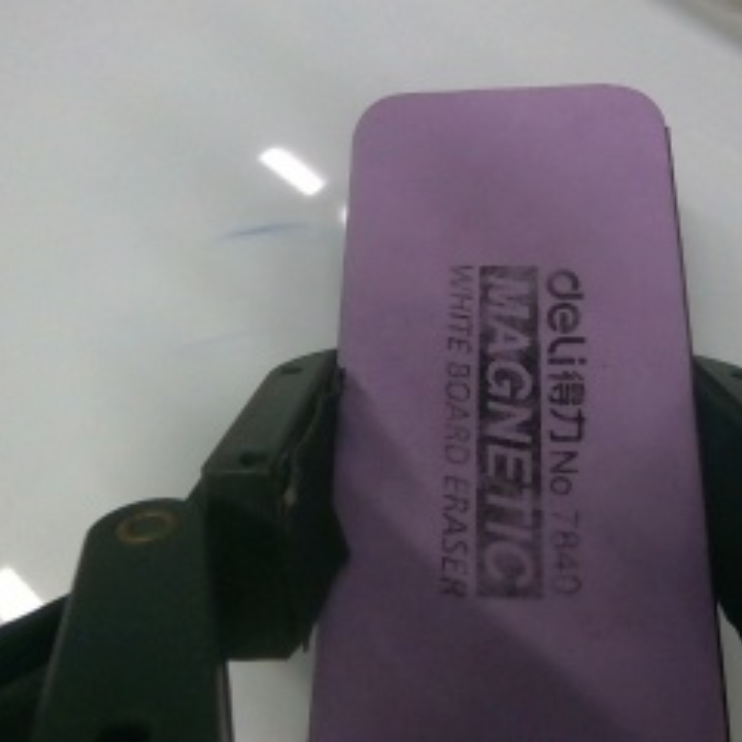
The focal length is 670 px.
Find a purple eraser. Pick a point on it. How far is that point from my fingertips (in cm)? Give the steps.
Where the fingertips would meet: at (494, 409), depth ≈ 11.2 cm
Purple eraser: at (517, 626), depth ≈ 7.6 cm
Ahead = object depth - fingertip depth = 7.6 - 11.2 = -3.6 cm
Right of the fingertips ≈ 0.0 cm
Down from the fingertips ≈ 2.2 cm
Distance = sqrt(ahead^2 + right^2 + down^2) = sqrt((-3.6)^2 + 0.0^2 + 2.2^2) = 4.2 cm
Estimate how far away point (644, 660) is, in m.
0.07
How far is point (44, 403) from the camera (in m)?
0.12
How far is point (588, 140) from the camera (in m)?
0.09
